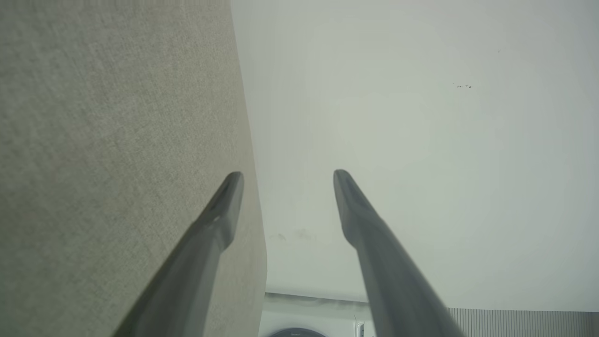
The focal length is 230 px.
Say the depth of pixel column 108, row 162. 12.5 centimeters.
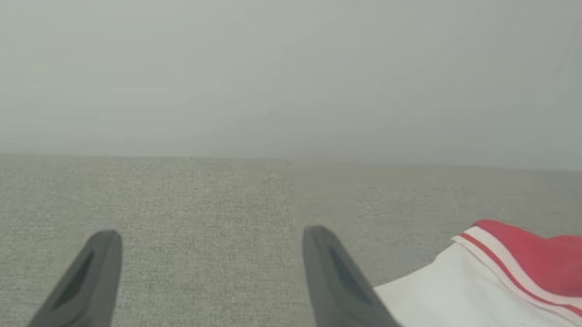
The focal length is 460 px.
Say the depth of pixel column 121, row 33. 50.4 centimeters.
